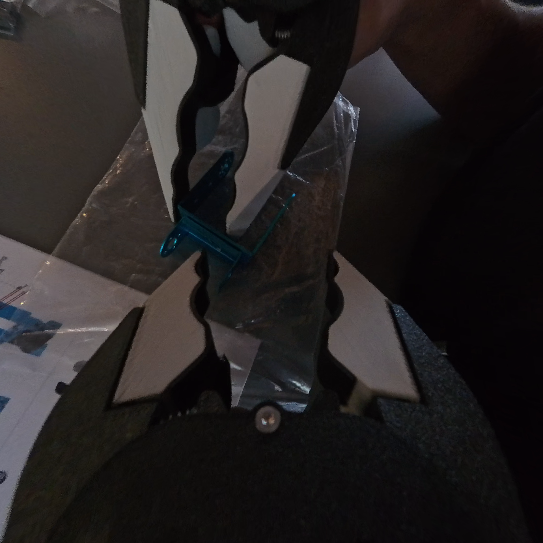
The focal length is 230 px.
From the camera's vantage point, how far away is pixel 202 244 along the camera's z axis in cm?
15.8

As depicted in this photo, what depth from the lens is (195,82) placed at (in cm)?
10.3

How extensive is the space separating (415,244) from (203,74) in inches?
8.19

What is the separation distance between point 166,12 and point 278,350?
0.583ft

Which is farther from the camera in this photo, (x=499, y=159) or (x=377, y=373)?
(x=499, y=159)

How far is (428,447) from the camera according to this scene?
0.165 ft

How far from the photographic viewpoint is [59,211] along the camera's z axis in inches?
5.66

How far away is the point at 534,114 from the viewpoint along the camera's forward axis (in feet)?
0.526

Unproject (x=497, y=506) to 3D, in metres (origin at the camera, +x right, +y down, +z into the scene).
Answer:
(0.042, 0.044, 0.043)

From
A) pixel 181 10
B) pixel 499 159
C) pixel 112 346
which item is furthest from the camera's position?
pixel 499 159

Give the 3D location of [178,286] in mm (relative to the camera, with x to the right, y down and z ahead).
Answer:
(-40, 6, 98)

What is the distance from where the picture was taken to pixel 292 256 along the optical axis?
177 mm

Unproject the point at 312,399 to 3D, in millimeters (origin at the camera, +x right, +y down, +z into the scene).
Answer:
(27, 85, 152)

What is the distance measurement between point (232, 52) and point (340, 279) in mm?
132

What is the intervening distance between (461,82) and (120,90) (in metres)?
0.302

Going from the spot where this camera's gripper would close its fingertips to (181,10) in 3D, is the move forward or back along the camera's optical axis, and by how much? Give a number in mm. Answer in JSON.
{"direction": "back", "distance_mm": 59}

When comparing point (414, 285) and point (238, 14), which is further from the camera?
point (414, 285)

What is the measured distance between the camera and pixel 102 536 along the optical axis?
0.037m

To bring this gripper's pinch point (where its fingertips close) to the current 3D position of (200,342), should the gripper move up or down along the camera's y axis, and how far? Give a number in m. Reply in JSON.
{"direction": "down", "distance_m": 0.037}

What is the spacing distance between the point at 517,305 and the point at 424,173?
170 mm

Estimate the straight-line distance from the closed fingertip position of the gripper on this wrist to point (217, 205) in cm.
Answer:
5.8

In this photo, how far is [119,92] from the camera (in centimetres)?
17.6

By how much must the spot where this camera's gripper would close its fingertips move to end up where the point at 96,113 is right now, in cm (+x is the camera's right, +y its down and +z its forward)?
(-12.8, -10.1, 1.5)

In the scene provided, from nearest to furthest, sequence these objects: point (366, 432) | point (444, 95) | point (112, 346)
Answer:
point (366, 432), point (112, 346), point (444, 95)

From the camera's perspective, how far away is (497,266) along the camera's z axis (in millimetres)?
142

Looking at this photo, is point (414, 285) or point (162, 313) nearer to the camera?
point (162, 313)

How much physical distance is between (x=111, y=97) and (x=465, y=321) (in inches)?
11.84
